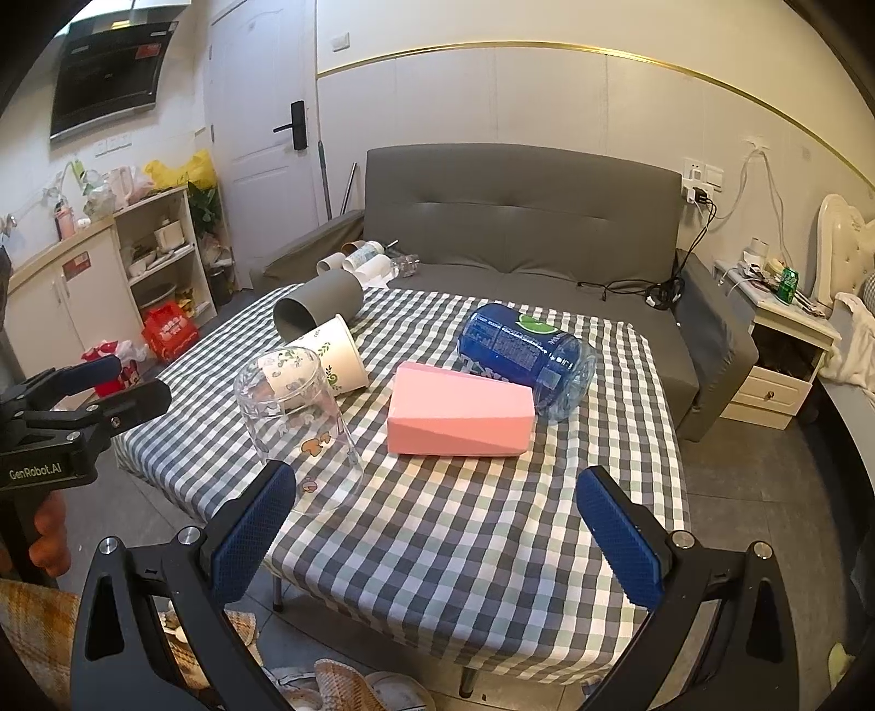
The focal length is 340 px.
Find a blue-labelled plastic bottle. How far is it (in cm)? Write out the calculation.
Position in the image: (502, 344)
Edges: (463, 328), (586, 389)
Apparent size = √((586 - 463)² + (389 - 328)²) = 137 px
True size ≈ 11.7 cm
Depth = focal length × true size / apparent size = 340 × 11.7 / 137 = 29.0 cm
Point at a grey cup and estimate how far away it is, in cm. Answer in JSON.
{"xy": [335, 292], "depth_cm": 36.7}
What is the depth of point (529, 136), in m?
0.941
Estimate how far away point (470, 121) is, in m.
0.980
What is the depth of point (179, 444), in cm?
24.7
